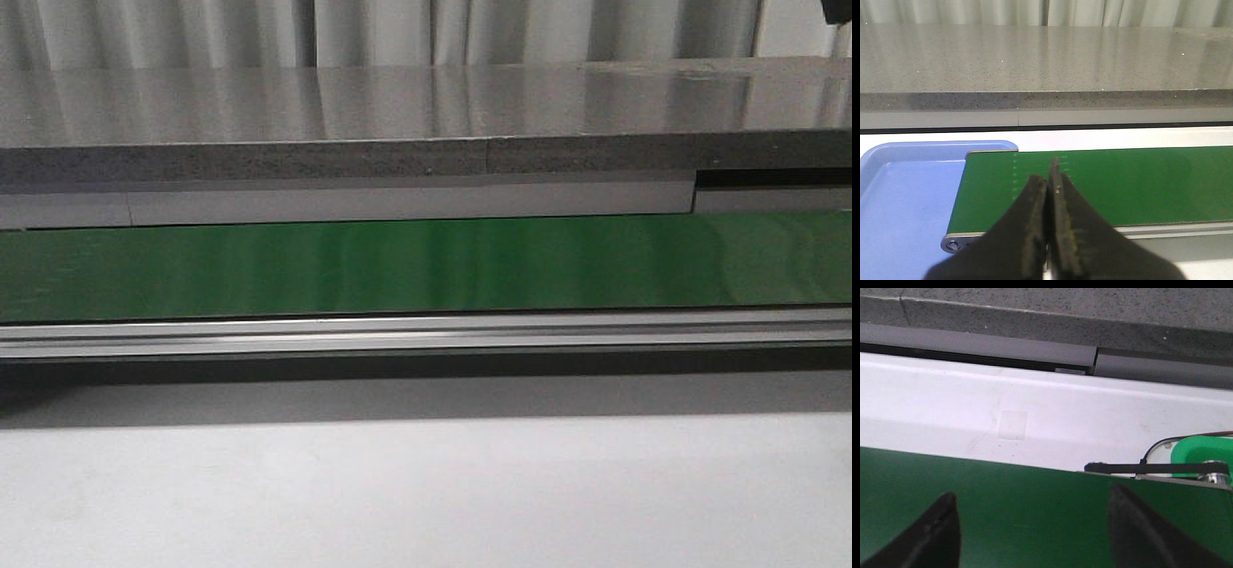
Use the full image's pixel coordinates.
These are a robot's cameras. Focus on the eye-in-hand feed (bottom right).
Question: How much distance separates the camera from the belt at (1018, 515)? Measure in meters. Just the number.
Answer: 0.28

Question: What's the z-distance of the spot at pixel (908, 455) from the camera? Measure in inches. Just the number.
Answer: 12

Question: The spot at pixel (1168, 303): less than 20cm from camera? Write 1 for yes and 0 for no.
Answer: 0

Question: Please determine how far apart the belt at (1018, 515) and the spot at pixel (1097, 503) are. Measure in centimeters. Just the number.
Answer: 6

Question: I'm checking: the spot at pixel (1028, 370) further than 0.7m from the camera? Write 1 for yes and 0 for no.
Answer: 0

